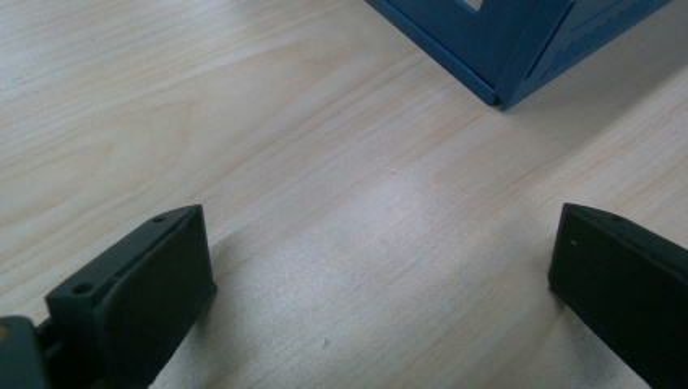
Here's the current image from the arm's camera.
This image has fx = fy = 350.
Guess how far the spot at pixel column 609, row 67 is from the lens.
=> The depth is 13 centimeters.
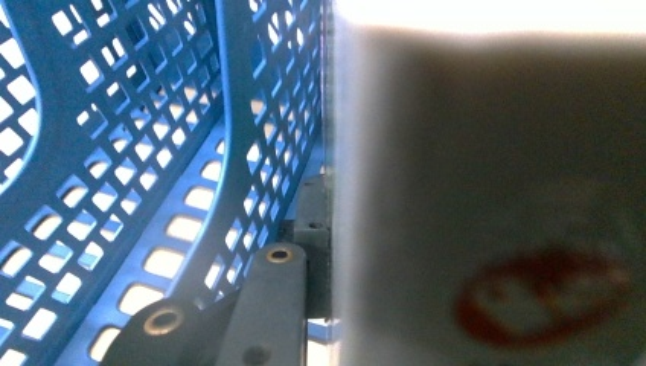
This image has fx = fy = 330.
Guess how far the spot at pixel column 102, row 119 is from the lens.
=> The depth is 17 centimeters.
